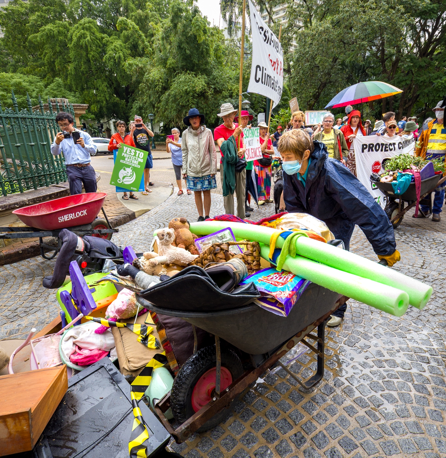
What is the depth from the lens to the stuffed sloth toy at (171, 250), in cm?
195.2
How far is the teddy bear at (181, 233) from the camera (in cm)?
207.4
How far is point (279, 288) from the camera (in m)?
1.42
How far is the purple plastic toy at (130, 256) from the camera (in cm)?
226.0
